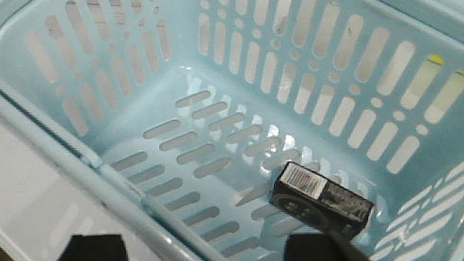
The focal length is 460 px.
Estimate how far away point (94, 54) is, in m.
0.381
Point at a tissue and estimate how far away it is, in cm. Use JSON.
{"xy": [321, 201], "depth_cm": 35.4}
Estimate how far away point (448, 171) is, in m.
0.319
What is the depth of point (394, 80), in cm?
33.5
